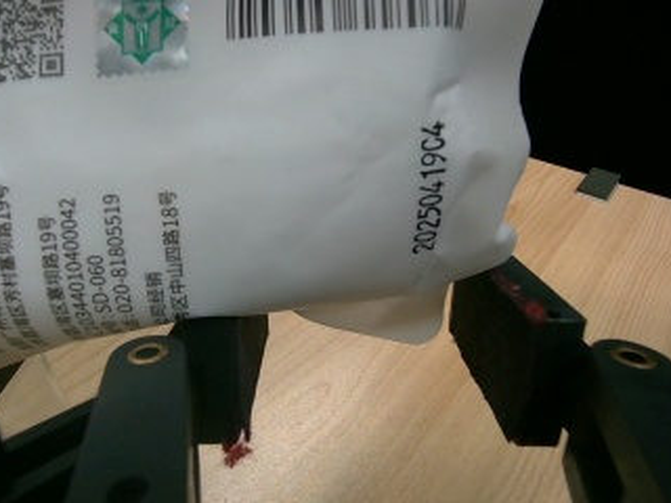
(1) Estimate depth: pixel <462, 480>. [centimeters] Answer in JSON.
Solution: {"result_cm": 15.9}
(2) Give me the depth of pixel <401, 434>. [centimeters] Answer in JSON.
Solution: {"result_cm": 17.2}
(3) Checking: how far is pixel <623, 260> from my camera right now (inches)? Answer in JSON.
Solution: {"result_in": 10.7}
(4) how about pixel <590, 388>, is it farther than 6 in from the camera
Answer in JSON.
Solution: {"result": false}
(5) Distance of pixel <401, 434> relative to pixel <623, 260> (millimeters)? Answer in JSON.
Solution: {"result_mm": 185}
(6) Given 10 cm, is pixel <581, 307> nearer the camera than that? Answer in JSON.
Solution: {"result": false}
